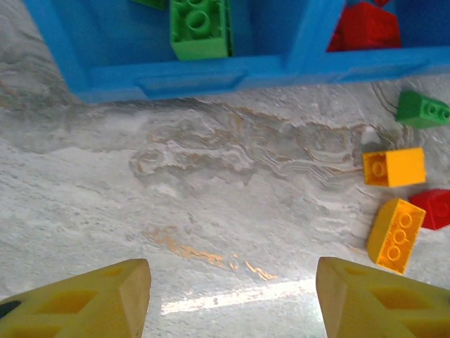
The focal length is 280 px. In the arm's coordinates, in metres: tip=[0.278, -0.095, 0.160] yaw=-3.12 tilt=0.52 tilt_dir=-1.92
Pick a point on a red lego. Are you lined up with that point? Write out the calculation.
Red lego: pixel (433, 201)
Where the gripper would land: (197, 216)
Error right in the picture ≈ 0.221 m
Error up in the picture ≈ 0.010 m
Picture right, in the arm's axes = (cos(yaw), sin(yaw)) = (cos(-3.12), sin(-3.12)) = (-1.000, -0.022)
Picture up, in the arm's axes = (-sin(yaw), cos(yaw)) = (0.022, -1.000)
Move = error right · picture right + error up · picture up = 0.221 · (-1.000, -0.022) + 0.010 · (0.022, -1.000) = (-0.221, -0.015) m
Goal = tip + move = (0.278, -0.095) + (-0.221, -0.015) = (0.057, -0.110) m
Distance to move = √((-0.221)² + (-0.015)²) = 0.222 m
Lined up (within 0.02 m)? 0.222 ≥ 0.02, so no
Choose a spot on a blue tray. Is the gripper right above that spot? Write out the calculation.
Blue tray: pixel (110, 47)
Where the gripper would land: (197, 216)
Error right in the picture ≈ -0.071 m
Error up in the picture ≈ 0.139 m
Picture right, in the arm's axes = (cos(yaw), sin(yaw)) = (cos(-3.12), sin(-3.12)) = (-1.000, -0.022)
Picture up, in the arm's axes = (-sin(yaw), cos(yaw)) = (0.022, -1.000)
Move = error right · picture right + error up · picture up = -0.071 · (-1.000, -0.022) + 0.139 · (0.022, -1.000) = (0.074, -0.137) m
Goal = tip + move = (0.278, -0.095) + (0.074, -0.137) = (0.352, -0.232) m
Distance to move = √(0.074² + (-0.137)²) = 0.156 m
Lined up (within 0.02 m)? 0.156 ≥ 0.02, so no
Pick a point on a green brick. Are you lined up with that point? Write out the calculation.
Green brick: pixel (420, 112)
Where the gripper would land: (197, 216)
Error right in the picture ≈ 0.200 m
Error up in the picture ≈ 0.092 m
Picture right, in the arm's axes = (cos(yaw), sin(yaw)) = (cos(-3.12), sin(-3.12)) = (-1.000, -0.022)
Picture up, in the arm's axes = (-sin(yaw), cos(yaw)) = (0.022, -1.000)
Move = error right · picture right + error up · picture up = 0.200 · (-1.000, -0.022) + 0.092 · (0.022, -1.000) = (-0.198, -0.096) m
Goal = tip + move = (0.278, -0.095) + (-0.198, -0.096) = (0.080, -0.191) m
Distance to move = √((-0.198)² + (-0.096)²) = 0.220 m
Lined up (within 0.02 m)? 0.220 ≥ 0.02, so no
